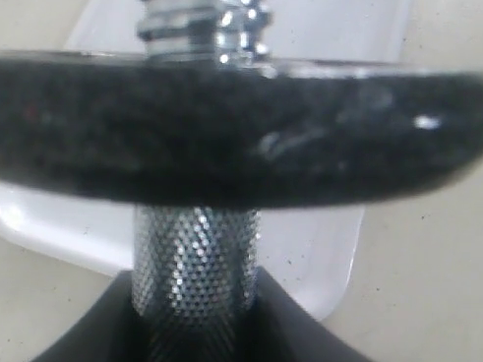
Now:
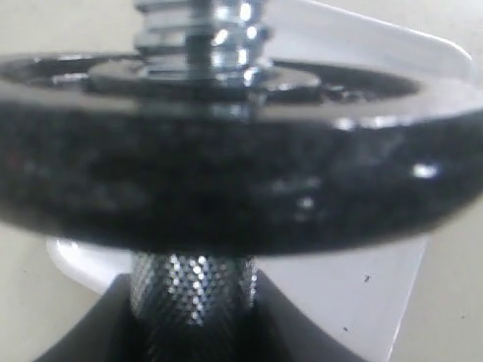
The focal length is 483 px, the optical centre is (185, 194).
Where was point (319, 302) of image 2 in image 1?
[273, 229]
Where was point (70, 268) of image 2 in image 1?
[16, 236]
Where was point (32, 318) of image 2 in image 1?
out of view
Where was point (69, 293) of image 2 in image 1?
[19, 262]
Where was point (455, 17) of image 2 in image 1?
out of view
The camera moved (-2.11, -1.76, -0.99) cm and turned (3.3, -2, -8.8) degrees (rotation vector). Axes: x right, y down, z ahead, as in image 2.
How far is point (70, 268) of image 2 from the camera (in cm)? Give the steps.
In image 1: (16, 236)
Lens distortion: small
Corrected for the turn = (16, 236) rotated by (-3.3, 2, 8.8) degrees = (27, 238)
Disparity in x = 27 - 70 = -43 px
Pixels from centre = 27 - 185 = -158 px
Depth = (focal length * move right - pixels from centre * move ahead) / disparity = (483 * (-2.11) - (-158) * (-0.99)) / (-43) = (-1019.13 - 156.42) / (-43) = -1175.55 / (-43) = 27.3 cm
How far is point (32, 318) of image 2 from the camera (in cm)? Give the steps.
In image 1: out of view, so can't triangulate
Depth by eye ≈ 27.1 cm
